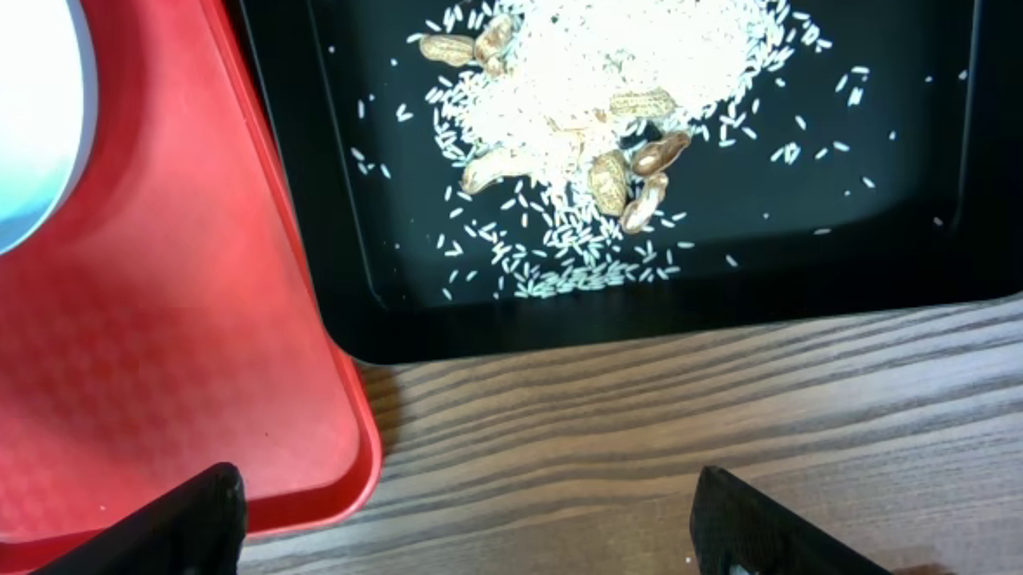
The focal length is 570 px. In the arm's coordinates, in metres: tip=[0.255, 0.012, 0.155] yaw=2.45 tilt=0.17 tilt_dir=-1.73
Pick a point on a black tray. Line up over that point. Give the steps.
Black tray: at (926, 25)
Where the gripper would land: (501, 264)
Offset right in the picture ≈ 0.155 m
Offset up in the picture ≈ 0.096 m
Picture right, in the arm's axes = (cos(yaw), sin(yaw)) = (cos(2.45), sin(2.45)) = (-0.770, 0.638)
Picture up, in the arm's axes = (-sin(yaw), cos(yaw)) = (-0.638, -0.770)
Move = offset right × picture right + offset up × picture up = 0.155 × (-0.770, 0.638) + 0.096 × (-0.638, -0.770) = (-0.181, 0.025) m
Goal = tip + move = (0.255, 0.012) + (-0.181, 0.025) = (0.074, 0.037) m
Distance to move = √((-0.181)² + 0.025²) = 0.183 m
Lined up before the move (within 0.02 m)? 0.183 ≥ 0.02, so no
